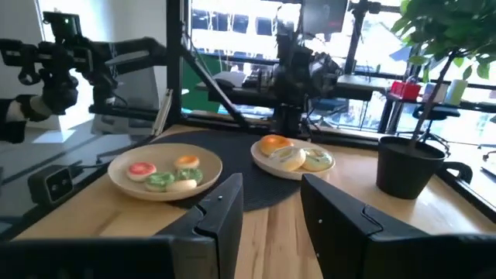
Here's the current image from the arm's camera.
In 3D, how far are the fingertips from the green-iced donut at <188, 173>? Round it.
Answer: The green-iced donut at <188, 173> sits 37 cm from the gripper's fingertips.
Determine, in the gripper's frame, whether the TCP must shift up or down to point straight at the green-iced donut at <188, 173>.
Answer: For pointing at the green-iced donut at <188, 173>, the required vertical shift in the gripper's frame is down.
